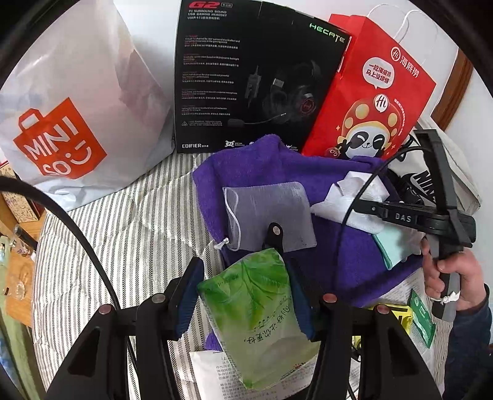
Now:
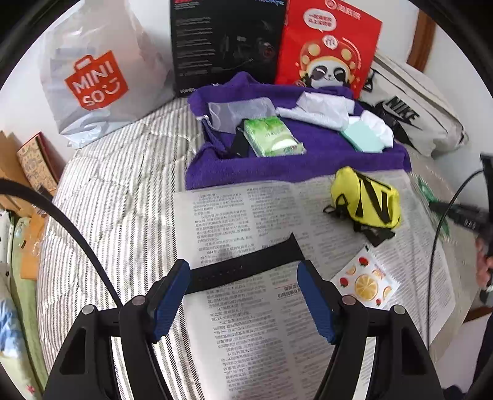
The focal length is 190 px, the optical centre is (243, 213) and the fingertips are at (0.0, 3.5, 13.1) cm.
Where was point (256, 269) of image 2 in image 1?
out of view
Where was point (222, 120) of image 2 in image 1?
[242, 221]
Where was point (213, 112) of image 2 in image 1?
[230, 209]
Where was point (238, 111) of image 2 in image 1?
[261, 204]
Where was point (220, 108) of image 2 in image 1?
[239, 196]
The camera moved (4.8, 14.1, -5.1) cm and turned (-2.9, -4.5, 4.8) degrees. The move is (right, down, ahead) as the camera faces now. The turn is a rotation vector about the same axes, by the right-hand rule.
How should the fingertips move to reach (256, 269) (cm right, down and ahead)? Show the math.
Match in image 1: out of view, so can't triangulate
Estimated depth ≈ 16.0 cm
Right of the camera ≈ 1.1 cm
Down from the camera ≈ 4.9 cm
From the fingertips = (right, down, depth) − fingertips = (1.1, 4.9, 16.0) − (0.0, 3.5, 13.1) = (1.1, 1.4, 2.9) cm
Would the fingertips close on that exact spot? no
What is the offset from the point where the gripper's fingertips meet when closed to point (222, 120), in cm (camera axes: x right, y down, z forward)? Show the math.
Match in image 1: (242, 221)
Lens distortion: too large to triangulate
Estimated depth ≈ 25.5 cm
Right of the camera ≈ -3.1 cm
Down from the camera ≈ -13.8 cm
From the fingertips = (right, down, depth) − fingertips = (-3.1, -13.8, 25.5) − (0.0, 3.5, 13.1) = (-3.1, -17.3, 12.4) cm
Would the fingertips close on that exact spot? no
